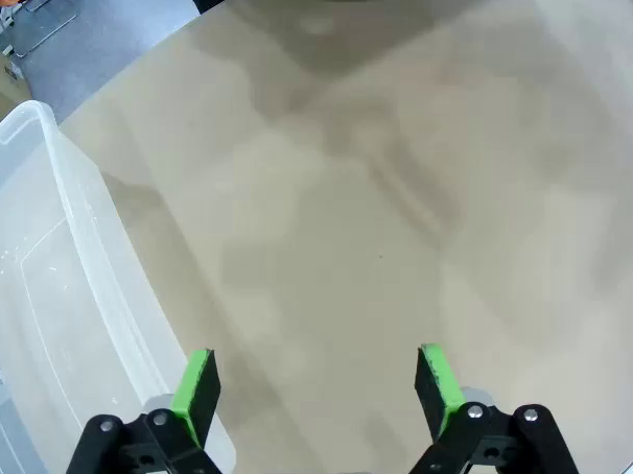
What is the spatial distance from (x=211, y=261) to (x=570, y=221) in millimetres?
280

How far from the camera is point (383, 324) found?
0.826 feet

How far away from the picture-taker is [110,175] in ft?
0.987

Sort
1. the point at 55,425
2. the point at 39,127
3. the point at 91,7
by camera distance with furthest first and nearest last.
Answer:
the point at 91,7 > the point at 55,425 > the point at 39,127

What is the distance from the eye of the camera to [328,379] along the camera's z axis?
0.249 meters

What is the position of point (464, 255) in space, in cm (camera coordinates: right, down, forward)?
(10.5, 1.3, 25.4)

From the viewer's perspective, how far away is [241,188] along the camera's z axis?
0.282 metres

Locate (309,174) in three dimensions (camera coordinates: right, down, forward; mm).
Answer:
(-5, -46, 278)

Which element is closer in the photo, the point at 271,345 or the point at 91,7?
the point at 271,345

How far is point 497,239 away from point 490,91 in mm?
126

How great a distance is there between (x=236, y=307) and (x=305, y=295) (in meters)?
0.051

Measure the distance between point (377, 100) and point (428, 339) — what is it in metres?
0.186

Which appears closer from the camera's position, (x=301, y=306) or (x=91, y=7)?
(x=301, y=306)

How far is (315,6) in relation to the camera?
1.019ft

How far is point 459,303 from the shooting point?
0.248m

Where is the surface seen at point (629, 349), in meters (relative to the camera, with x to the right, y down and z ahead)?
(0.257, 0.092, 0.222)

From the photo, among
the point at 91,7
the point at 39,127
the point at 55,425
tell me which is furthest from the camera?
the point at 91,7

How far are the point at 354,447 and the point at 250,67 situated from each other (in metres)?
0.317

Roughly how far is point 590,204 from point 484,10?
0.205 metres

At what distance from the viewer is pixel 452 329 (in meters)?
0.245

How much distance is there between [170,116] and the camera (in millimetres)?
305

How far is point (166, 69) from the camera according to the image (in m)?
0.317
